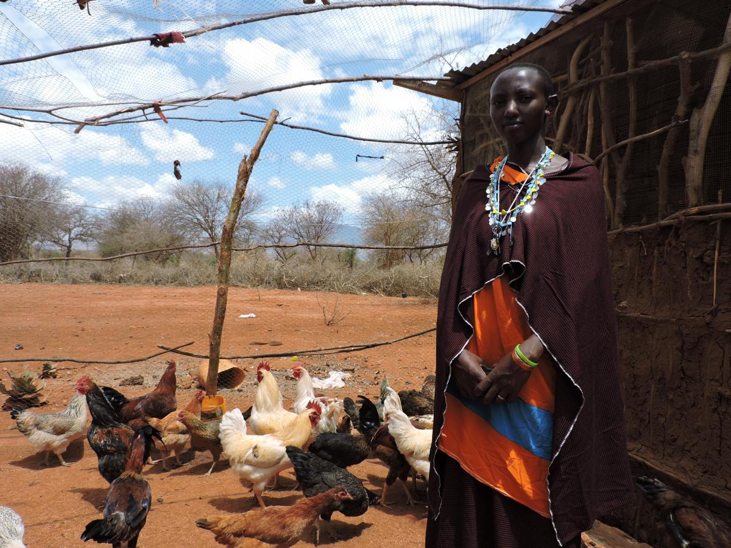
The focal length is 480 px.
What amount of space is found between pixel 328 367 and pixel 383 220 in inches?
368

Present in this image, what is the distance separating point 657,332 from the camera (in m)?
3.40

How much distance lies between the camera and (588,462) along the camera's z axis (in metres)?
1.47

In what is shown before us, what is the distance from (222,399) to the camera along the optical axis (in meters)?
4.75

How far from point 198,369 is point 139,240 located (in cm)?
1670

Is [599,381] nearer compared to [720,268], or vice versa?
[599,381]

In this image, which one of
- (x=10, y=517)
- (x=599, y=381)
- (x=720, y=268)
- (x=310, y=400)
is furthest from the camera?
(x=310, y=400)

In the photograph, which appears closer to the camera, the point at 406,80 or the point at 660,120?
the point at 660,120

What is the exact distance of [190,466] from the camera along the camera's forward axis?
4531 millimetres

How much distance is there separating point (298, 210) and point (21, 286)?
33.1 feet

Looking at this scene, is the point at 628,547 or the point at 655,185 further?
the point at 655,185

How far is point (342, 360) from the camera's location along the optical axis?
8125 millimetres

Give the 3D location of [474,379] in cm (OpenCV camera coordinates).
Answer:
(35, 33, 151)

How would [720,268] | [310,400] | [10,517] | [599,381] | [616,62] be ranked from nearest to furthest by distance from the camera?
[599,381]
[10,517]
[720,268]
[616,62]
[310,400]

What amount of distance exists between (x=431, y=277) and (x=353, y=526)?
13328 mm

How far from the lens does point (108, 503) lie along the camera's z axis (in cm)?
285

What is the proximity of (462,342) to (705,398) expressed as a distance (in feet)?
8.33

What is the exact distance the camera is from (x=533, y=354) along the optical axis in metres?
1.42

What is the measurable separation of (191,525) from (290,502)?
0.89m

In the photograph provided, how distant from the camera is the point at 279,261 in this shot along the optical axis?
19.4 metres

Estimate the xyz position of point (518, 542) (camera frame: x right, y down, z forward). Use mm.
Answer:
(477, 841, 1496)

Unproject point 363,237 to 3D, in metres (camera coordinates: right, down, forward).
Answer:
(-0.08, -1.82, 24.00)

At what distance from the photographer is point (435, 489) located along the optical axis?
1.66 m
